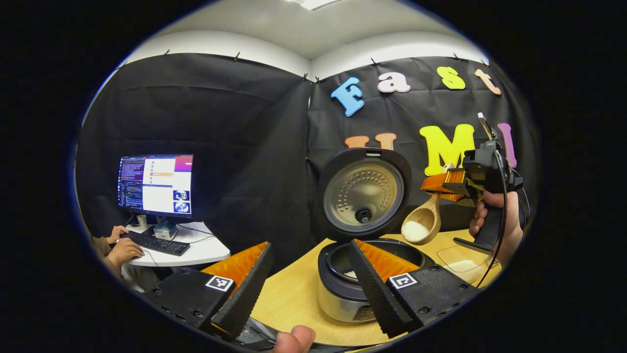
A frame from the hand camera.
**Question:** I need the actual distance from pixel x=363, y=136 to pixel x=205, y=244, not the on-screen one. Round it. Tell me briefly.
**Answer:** About 42 inches, straight-line.

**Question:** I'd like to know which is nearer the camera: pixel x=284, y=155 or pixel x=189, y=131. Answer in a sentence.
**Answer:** That would be pixel x=189, y=131.

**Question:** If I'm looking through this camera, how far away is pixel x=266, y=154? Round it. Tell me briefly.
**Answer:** 37 inches, roughly.

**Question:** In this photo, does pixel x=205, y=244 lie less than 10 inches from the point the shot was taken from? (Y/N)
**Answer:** N

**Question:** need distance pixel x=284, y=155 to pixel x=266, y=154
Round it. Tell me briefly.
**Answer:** Looks like 5 inches.

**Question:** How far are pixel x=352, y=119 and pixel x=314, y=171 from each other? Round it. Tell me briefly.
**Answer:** About 19 inches, straight-line.

